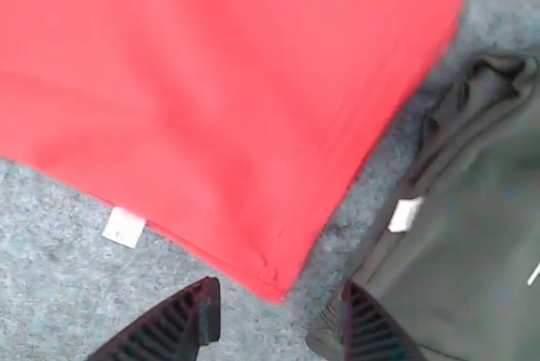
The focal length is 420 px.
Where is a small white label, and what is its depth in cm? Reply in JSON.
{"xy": [124, 228], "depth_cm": 21.0}
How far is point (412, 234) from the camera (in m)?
0.180
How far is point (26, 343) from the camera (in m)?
0.235
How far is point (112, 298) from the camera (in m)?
0.225
